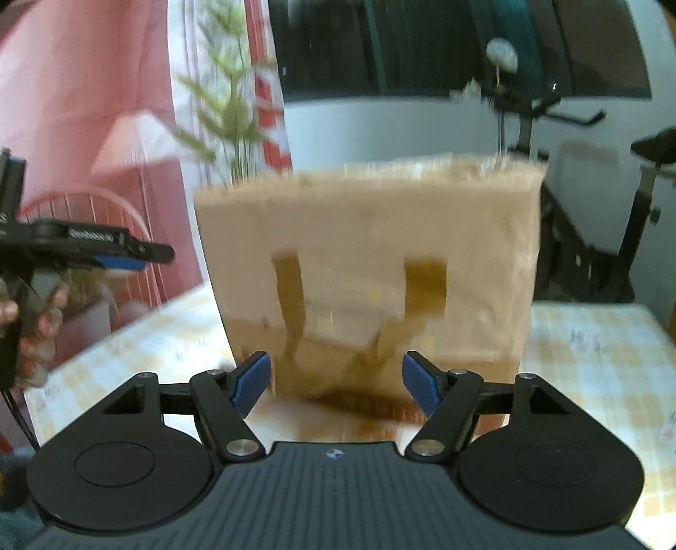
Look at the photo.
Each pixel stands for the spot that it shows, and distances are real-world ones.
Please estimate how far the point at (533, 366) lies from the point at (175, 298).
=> Roughly 0.715 m.
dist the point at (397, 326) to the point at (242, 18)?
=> Roughly 0.976 m.
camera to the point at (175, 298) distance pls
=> Roughly 0.677 m.
